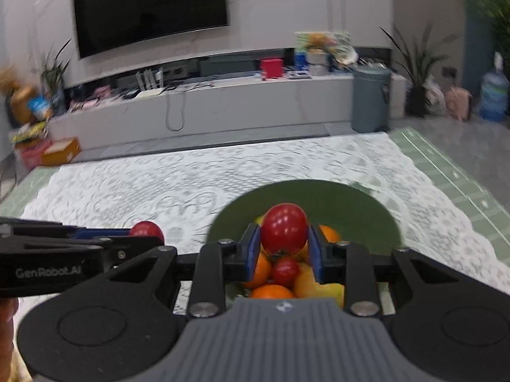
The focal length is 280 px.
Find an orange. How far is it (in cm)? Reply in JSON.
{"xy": [269, 291], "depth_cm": 23.0}
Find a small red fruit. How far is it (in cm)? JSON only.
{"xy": [285, 270], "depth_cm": 26.8}
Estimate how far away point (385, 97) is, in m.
1.569
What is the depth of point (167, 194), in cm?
47.9
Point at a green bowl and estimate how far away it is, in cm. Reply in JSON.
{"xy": [340, 207], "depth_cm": 33.8}
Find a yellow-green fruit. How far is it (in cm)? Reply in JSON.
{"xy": [306, 288], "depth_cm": 23.9}
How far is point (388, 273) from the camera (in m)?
0.085
